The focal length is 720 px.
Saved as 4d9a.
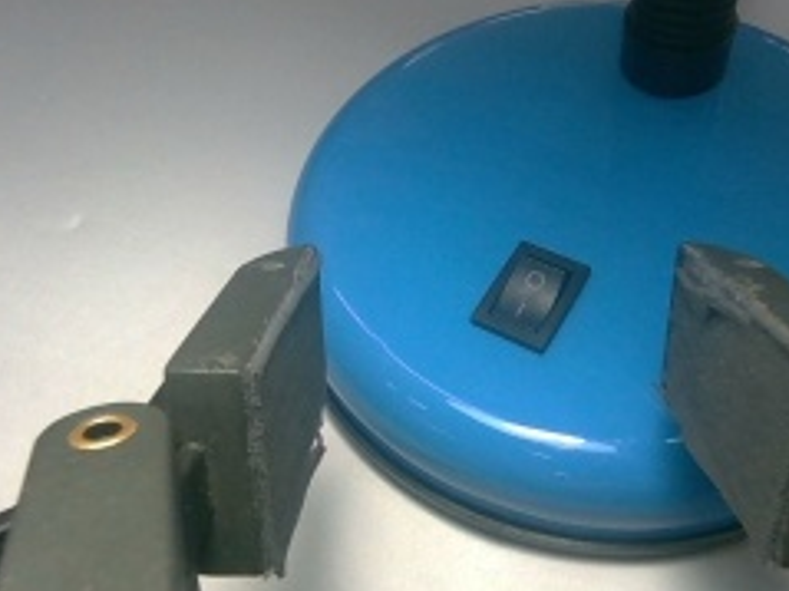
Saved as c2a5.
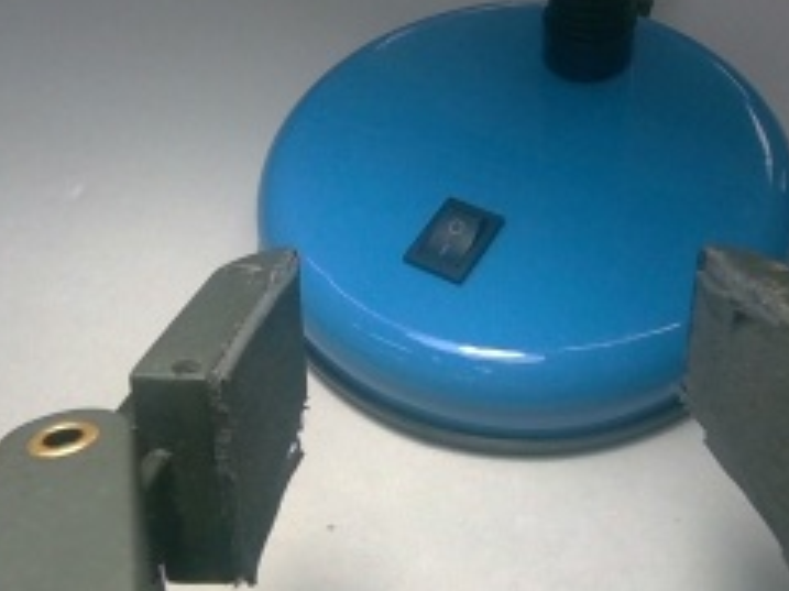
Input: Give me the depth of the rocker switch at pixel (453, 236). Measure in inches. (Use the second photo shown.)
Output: 6.5
